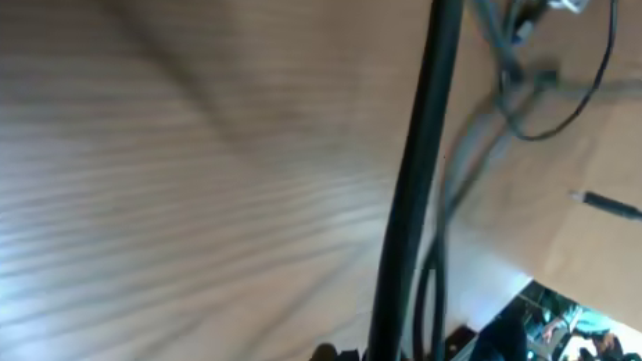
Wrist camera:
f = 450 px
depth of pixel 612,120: 690 mm.
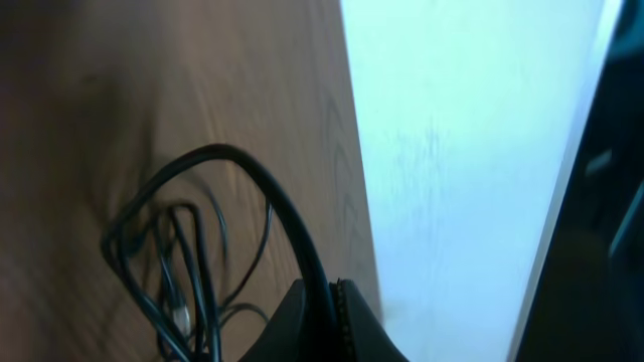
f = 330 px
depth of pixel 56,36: 193 mm.
